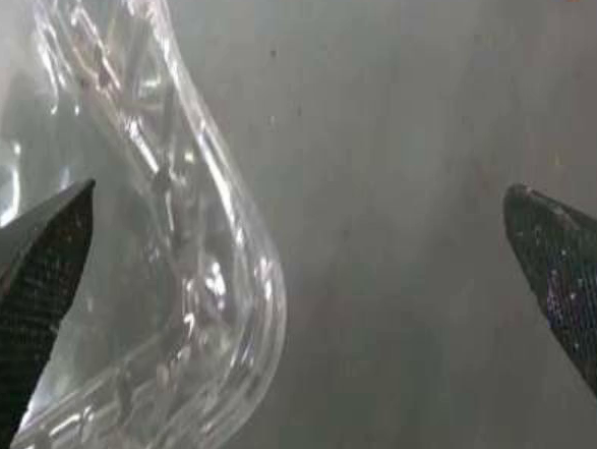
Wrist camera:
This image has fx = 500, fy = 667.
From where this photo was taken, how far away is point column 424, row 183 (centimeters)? 15.1 cm.
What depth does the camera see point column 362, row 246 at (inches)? 5.6 in.
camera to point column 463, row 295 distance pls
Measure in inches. 5.7 in.
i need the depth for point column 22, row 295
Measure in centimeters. 8.2 cm.
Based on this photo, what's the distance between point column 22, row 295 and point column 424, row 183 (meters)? 0.110 m.
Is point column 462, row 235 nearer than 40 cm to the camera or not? Yes.
